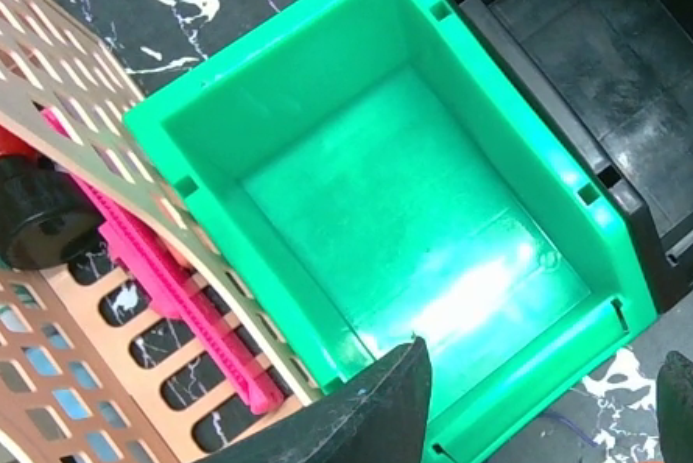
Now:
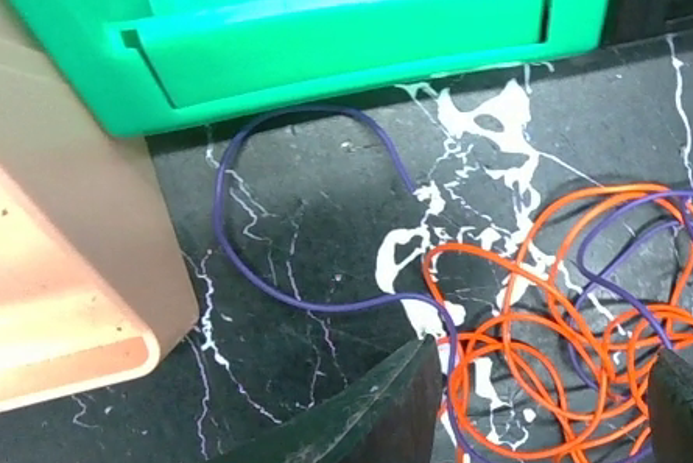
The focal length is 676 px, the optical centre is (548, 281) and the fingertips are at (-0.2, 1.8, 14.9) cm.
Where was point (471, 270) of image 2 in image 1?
out of view
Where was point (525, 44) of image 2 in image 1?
[619, 337]
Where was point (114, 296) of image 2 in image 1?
out of view
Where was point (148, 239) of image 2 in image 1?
out of view
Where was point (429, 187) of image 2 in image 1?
[601, 433]
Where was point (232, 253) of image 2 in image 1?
out of view
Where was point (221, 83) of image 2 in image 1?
[479, 442]
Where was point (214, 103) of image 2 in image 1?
[480, 455]
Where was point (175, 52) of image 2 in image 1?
[456, 441]
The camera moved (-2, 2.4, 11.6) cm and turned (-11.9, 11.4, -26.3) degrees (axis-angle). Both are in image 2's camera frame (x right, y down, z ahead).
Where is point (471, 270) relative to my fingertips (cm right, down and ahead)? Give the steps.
Same point in image 1: out of view, so can't triangulate
Depth by eye ≈ 21.1 cm
Right of the camera = (x - centre x) * depth / focal length = (471 - 548) * 21.1 / 676 = -2.4 cm
Down from the camera = (y - centre y) * depth / focal length = (270 - 281) * 21.1 / 676 = -0.3 cm
Offset = (right, down, depth) - fingertips = (-2.4, -0.3, 21.1) - (-0.2, 1.8, 14.9) = (-2.2, -2.1, 6.2) cm
Between the fingers? no
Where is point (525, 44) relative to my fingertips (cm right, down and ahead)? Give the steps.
Same point in image 1: (619, 337)
Lens distortion: small
Corrected for the turn = (619, 337) rotated by (11.9, -11.4, 26.3) degrees = (488, 196)
Shift in y = 196 - 44 = 152 px
Pixels from centre = 196 - 281 = -85 px
Depth = (focal length * move down - pixels from centre * move ahead) / shift = (676 * 2.4 - (-85) * 11.6) / 152 = (1622.4 - (-986)) / 152 = 2608.4 / 152 = 17.2 cm
Right of the camera = (x - centre x) * depth / focal length = (525 - 548) * 17.2 / 676 = -0.6 cm
Down from the camera = (y - centre y) * depth / focal length = (44 - 281) * 17.2 / 676 = -6.0 cm
Offset = (right, down, depth) - fingertips = (-0.6, -6.0, 17.2) - (-0.2, 1.8, 14.9) = (-0.4, -7.8, 2.3) cm
Between the fingers? no
